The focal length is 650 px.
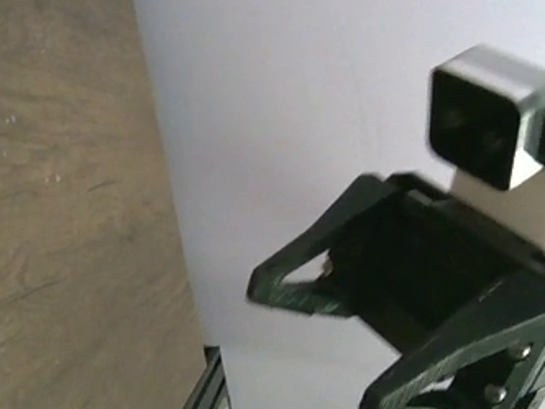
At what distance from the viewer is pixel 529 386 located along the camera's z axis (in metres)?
0.236

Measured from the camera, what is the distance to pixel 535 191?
249 mm

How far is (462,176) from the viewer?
0.277m

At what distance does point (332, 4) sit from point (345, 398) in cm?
50.1

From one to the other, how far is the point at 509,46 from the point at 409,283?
0.566 metres

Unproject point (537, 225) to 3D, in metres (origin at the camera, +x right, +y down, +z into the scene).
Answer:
(0.104, 0.009, 0.256)

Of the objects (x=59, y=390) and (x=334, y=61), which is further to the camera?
(x=334, y=61)

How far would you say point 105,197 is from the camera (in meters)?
0.567

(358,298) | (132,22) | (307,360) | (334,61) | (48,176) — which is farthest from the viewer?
(307,360)

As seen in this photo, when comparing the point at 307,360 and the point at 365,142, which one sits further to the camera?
the point at 307,360

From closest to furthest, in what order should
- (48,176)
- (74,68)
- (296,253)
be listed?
(296,253), (48,176), (74,68)

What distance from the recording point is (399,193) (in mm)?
275

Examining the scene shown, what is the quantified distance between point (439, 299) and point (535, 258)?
0.142ft

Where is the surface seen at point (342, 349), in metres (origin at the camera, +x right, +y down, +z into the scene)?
(0.090, 0.189, 0.838)

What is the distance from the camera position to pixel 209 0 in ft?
2.563

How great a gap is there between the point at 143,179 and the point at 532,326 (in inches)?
20.37

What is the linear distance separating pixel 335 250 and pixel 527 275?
7.6 cm

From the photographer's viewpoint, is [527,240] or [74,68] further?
[74,68]

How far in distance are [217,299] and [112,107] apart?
1.055 ft

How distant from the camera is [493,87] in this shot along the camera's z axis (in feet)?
0.743

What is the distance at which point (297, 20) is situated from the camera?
0.776 meters

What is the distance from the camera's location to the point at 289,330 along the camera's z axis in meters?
0.840

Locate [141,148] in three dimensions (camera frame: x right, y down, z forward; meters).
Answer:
(-0.140, -0.059, 0.688)
